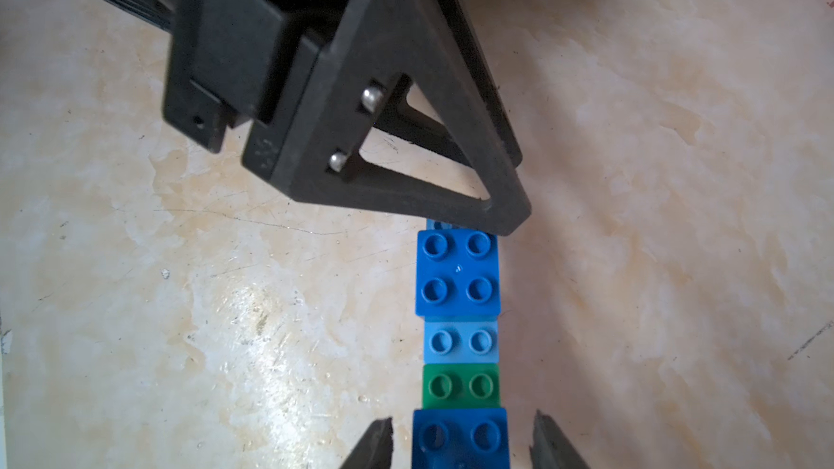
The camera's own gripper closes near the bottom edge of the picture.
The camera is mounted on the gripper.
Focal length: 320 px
- The gripper tips — how far from the green brick at x=456, y=384?
- 1.9 centimeters
- Gripper needs to face the blue block at x=460, y=446. What's the shift across and up/down?
- 0.0 centimeters left; 0.3 centimeters down
